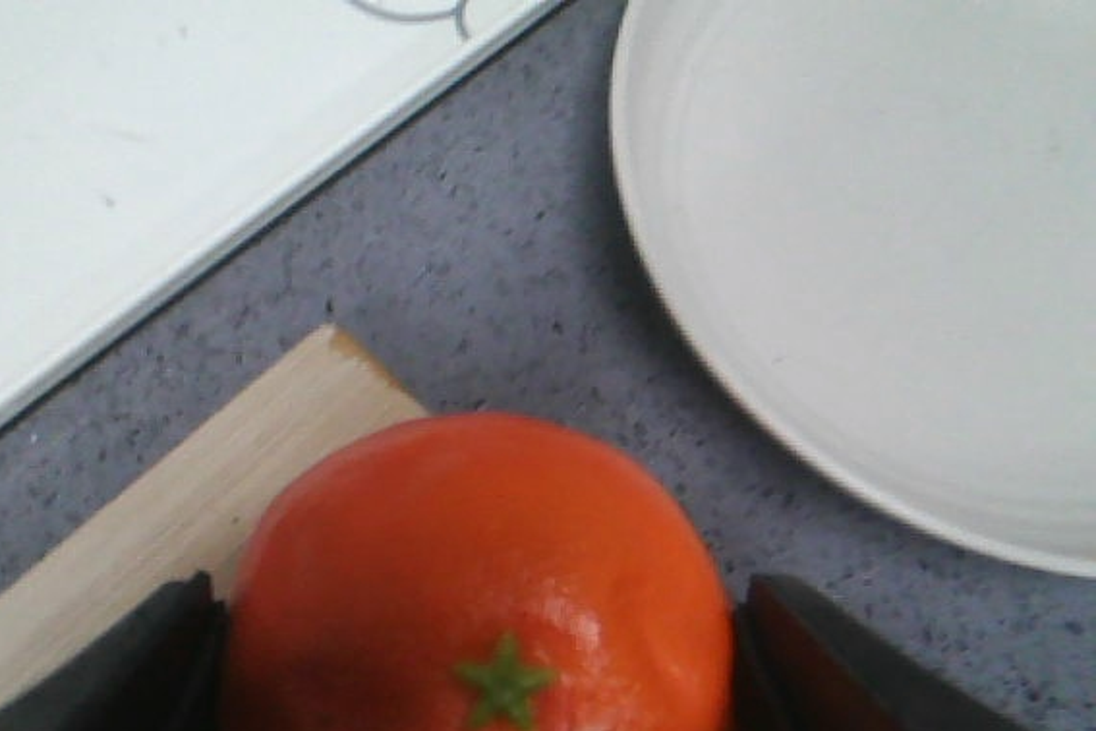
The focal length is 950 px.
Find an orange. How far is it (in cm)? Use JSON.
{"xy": [474, 714], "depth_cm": 9.4}
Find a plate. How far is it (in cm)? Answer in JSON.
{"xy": [857, 182], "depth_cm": 22.8}
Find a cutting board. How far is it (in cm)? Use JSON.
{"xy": [182, 521], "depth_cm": 18.1}
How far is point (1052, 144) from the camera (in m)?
0.234
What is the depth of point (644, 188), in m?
0.204
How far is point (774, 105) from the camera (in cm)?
23.3
